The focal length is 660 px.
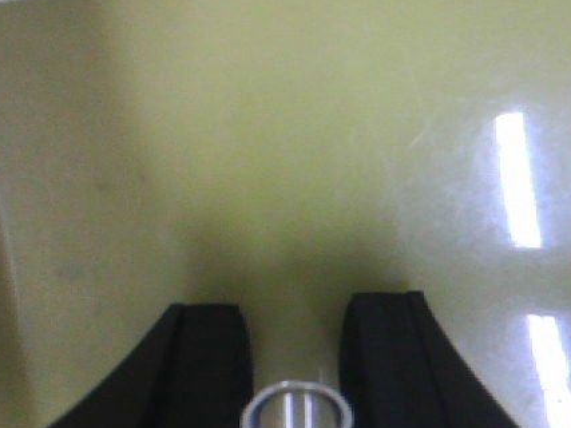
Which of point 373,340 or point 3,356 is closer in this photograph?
point 373,340

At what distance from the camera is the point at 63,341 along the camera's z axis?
0.139 m

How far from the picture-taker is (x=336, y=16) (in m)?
0.125

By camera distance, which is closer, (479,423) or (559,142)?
(479,423)

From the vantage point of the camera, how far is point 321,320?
0.137 metres

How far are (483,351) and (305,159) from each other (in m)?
0.055

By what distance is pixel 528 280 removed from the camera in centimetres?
13.4

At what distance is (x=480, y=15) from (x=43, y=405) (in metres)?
0.119

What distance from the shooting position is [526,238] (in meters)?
0.132

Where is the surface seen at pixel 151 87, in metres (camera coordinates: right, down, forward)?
(-0.026, -0.025, 0.129)

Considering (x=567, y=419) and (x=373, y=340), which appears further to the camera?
(x=567, y=419)

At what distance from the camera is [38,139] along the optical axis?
0.132 metres

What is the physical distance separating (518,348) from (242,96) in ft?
0.250

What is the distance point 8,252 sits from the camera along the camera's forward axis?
0.136 meters

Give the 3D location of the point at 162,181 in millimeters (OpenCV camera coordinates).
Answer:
(-25, -7, 132)

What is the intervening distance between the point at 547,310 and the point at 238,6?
8.7cm

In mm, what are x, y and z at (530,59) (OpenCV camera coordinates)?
(47, -30, 126)

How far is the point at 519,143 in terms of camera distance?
128mm

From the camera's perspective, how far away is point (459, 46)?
12.6 cm

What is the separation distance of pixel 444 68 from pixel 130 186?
66mm
